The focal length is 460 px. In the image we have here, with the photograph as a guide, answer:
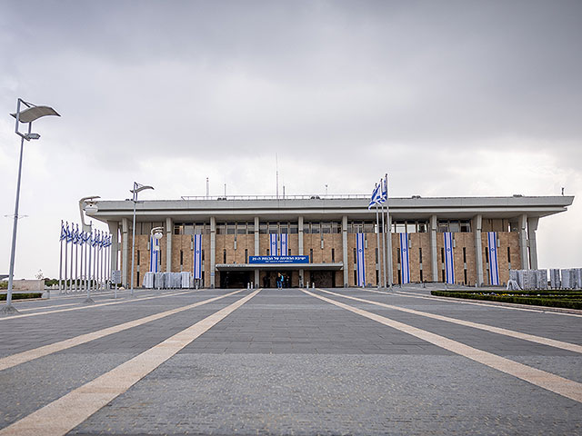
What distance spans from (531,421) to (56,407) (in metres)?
4.21

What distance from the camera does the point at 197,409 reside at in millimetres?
4223

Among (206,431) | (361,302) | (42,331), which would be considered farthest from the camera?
(361,302)

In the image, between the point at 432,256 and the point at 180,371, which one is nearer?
the point at 180,371

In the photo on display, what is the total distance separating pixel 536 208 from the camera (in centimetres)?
6138

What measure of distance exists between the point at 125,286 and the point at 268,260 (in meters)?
20.3

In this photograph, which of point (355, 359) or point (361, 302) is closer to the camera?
point (355, 359)

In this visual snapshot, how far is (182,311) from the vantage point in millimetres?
16672

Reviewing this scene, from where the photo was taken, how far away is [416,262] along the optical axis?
63.2 meters

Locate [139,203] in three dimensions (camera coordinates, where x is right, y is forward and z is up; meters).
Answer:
(-20.69, 62.94, 2.05)

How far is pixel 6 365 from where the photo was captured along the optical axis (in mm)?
6270

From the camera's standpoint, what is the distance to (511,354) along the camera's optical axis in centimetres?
720

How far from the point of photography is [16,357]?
22.7 feet

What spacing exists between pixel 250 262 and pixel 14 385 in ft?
180

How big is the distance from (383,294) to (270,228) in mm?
35313

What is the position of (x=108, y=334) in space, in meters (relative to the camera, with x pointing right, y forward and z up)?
(-3.82, 9.66, -2.45)

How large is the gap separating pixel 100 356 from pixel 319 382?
3.58 metres

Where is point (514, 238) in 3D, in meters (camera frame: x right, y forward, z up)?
(30.89, 63.72, -2.83)

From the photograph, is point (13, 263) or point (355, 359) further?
point (13, 263)

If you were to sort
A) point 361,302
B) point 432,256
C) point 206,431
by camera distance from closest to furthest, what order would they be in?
point 206,431, point 361,302, point 432,256

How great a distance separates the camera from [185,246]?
213 feet

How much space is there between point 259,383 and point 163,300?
72.4ft

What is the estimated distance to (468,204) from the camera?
6169 centimetres
